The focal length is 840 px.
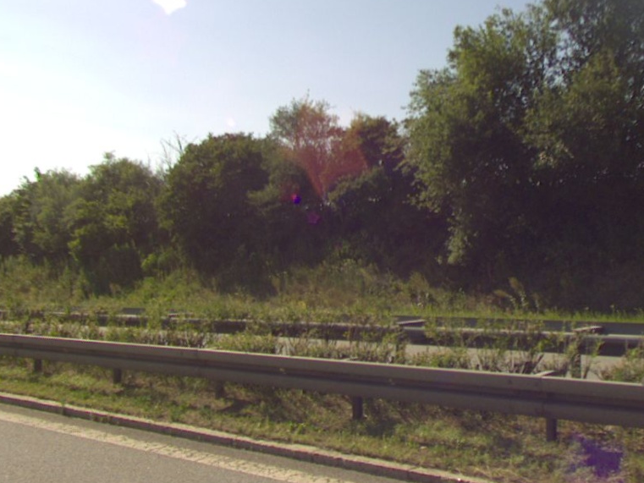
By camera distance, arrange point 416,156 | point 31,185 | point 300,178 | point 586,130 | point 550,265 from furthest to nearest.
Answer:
point 31,185, point 300,178, point 416,156, point 550,265, point 586,130

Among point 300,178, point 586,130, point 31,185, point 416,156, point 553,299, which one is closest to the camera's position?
point 586,130

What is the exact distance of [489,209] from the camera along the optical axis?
26.3m

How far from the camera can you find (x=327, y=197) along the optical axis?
105 ft

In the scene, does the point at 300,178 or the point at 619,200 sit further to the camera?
the point at 300,178

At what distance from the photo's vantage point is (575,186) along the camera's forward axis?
25949mm

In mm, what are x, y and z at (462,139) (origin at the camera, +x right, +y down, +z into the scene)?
(4181, -2918, 24974)

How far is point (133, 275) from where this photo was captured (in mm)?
41520

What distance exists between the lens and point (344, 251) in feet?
108

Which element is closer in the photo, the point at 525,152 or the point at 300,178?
the point at 525,152

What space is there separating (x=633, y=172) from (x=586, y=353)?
17656mm

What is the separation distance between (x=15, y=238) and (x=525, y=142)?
39.9 metres

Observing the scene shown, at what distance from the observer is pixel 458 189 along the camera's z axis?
90.7 feet

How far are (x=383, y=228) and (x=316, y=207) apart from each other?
403 cm

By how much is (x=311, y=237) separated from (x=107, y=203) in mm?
15706

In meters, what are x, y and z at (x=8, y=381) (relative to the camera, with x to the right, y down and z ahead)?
(-4.19, 1.83, 11.48)

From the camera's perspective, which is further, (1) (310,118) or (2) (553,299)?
(1) (310,118)

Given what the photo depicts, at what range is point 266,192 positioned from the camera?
35.1 m

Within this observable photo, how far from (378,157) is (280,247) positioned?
694 centimetres

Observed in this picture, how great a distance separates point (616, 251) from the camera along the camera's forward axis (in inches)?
978

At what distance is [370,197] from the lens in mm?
31067

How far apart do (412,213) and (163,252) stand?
1621 cm

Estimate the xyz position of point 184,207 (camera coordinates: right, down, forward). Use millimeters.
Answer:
(-6165, -1478, 38310)
